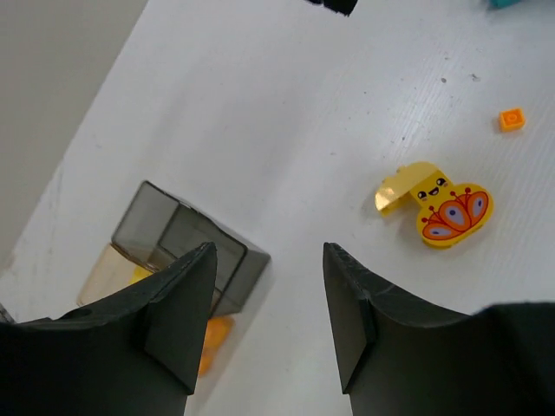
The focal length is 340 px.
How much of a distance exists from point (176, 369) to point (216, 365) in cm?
30.1

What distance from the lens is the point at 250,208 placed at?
1.293ft

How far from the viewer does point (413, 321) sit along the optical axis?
0.065m

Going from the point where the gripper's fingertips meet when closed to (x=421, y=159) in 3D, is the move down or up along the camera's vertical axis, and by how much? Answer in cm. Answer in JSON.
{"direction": "up", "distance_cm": 6.9}

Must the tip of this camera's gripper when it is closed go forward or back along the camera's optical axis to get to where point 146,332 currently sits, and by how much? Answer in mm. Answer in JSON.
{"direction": "back", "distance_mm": 74}

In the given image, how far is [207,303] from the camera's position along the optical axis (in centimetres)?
13.6

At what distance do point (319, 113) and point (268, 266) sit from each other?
18.2 centimetres

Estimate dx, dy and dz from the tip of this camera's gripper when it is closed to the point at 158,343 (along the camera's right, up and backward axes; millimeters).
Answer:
(-24, -16, 68)

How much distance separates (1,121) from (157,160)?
0.706 ft

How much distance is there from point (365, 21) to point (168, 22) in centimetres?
31.2

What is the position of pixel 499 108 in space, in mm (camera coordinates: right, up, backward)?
(204, 97, -313)

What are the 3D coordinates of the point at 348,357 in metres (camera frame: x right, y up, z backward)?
(0.019, -0.041, -0.096)

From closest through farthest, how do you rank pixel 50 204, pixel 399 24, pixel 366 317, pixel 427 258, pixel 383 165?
1. pixel 366 317
2. pixel 427 258
3. pixel 383 165
4. pixel 399 24
5. pixel 50 204

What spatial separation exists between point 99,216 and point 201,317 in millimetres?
434

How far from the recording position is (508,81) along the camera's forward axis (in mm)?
315

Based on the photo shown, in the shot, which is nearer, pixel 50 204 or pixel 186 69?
pixel 186 69

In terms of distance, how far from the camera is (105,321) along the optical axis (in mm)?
66

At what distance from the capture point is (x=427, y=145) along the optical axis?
0.331 meters

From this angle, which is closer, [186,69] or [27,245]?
[186,69]

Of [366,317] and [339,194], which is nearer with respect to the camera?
[366,317]

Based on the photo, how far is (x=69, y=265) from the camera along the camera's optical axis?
0.492m

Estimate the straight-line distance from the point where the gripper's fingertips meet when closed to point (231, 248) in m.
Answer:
0.248

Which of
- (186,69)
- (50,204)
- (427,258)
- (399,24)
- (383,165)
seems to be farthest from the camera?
(50,204)

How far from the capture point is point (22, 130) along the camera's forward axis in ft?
1.577

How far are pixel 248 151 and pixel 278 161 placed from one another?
0.146 feet

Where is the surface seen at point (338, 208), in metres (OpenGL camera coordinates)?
(0.061, 0.005, -0.353)

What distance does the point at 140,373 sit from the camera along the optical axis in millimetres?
72
